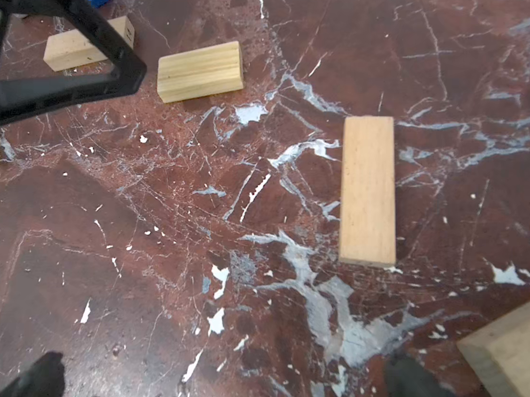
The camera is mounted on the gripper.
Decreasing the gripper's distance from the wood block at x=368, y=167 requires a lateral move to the right.
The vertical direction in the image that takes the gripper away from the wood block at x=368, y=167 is down.
